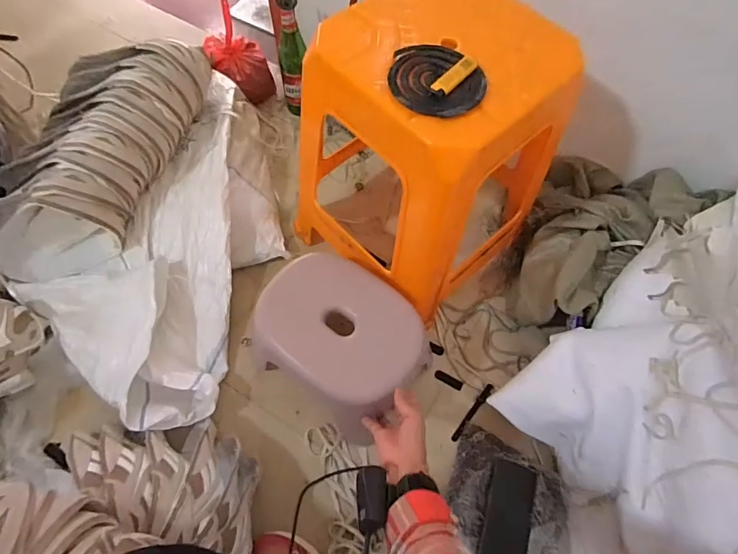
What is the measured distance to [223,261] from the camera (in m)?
0.884

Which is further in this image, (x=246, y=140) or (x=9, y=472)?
(x=246, y=140)

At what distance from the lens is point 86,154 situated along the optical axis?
0.805 m

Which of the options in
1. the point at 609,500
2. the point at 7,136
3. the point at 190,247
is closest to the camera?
the point at 609,500

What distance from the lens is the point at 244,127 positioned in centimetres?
106.3

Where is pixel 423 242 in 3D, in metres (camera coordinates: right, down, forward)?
(0.081, -0.050, 0.649)

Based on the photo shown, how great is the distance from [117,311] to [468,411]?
69.6 centimetres

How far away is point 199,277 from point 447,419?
56.1 cm

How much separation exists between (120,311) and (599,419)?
85.8 cm

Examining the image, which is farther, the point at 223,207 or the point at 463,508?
the point at 223,207

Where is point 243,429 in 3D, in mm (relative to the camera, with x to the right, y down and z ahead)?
(-226, 274, 791)

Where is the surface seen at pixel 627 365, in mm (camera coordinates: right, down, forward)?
(393, 134, 668)

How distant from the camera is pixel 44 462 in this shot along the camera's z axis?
76.7cm

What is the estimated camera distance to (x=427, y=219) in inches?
23.96

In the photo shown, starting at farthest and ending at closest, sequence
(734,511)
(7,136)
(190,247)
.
(7,136) → (190,247) → (734,511)

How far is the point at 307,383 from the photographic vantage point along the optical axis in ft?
2.322

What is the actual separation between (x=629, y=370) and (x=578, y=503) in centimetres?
24.9

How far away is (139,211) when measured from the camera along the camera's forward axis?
2.996ft

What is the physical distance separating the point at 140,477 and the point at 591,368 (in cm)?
72.2

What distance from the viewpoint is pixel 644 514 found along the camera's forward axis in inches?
25.20

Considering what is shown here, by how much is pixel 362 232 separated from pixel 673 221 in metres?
0.624

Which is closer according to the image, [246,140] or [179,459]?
[179,459]

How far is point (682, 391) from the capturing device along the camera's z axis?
680mm
